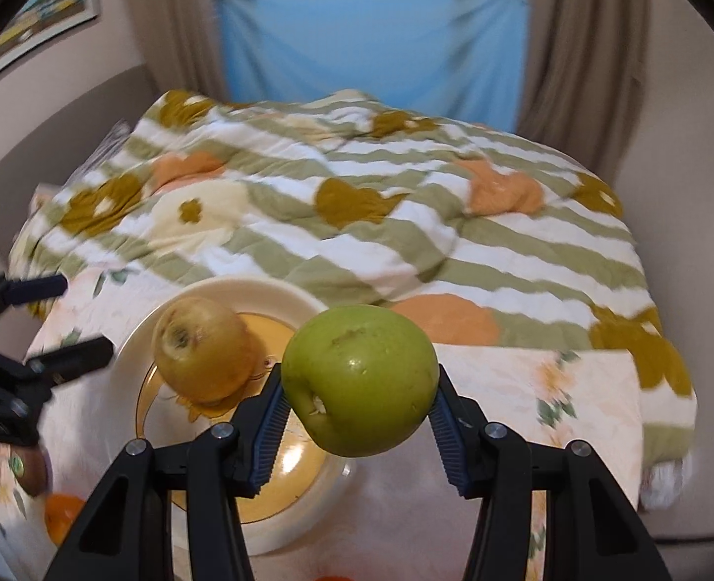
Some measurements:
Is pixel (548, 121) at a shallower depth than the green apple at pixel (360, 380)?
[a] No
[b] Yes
a

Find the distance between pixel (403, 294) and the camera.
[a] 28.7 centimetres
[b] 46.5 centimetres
b

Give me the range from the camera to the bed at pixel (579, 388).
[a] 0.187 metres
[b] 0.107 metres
a

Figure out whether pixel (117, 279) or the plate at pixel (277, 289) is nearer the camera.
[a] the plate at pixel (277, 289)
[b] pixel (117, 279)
a

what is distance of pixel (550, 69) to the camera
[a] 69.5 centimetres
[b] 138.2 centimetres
a

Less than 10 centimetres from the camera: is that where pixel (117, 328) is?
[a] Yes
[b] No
b

